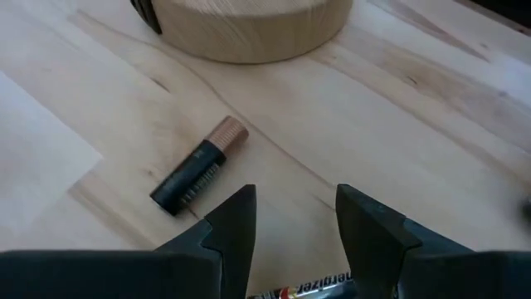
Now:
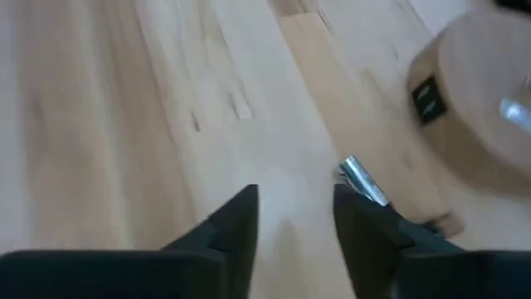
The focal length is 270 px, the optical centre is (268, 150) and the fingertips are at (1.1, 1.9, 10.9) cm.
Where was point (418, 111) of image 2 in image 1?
[145, 19]
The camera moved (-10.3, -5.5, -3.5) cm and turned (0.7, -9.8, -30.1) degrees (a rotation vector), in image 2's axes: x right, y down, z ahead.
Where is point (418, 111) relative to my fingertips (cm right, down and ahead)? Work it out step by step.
In image 1: (145, 19)
Lens distortion: small
Without the rotation = (145, 19) rotated by (-0.7, 9.8, 30.1) degrees = (272, -3)
Parallax in x = 272 - 418 = -146 px
Pixels from centre = 272 - 268 = 4 px
Depth = (focal length * move right - pixels from centre * move ahead) / parallax = (270 * (-10.3) - 4 * (-3.5)) / (-146) = (-2781 - (-14)) / (-146) = -2767 / (-146) = 19.0 cm
Right of the camera ~ 10.7 cm
Down from the camera ~ -2.8 cm
From the fingertips = (right, down, depth) - fingertips = (10.7, -2.8, 19.0) - (1.1, 1.9, 10.9) = (9.6, -4.7, 8.1) cm
Between the fingers? no
